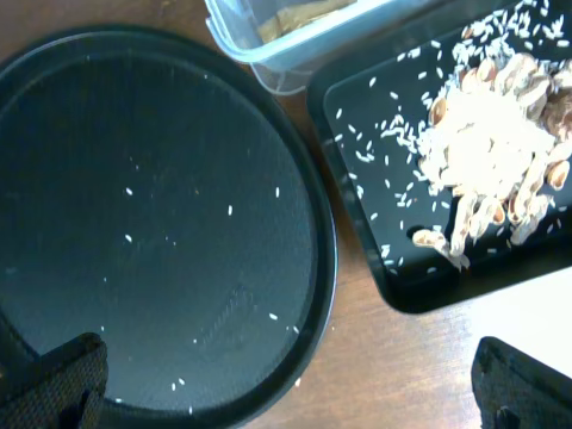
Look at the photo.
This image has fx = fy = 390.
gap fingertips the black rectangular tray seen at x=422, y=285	0.24 metres
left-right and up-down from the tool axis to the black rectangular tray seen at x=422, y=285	right 0.10 metres and down 0.11 metres
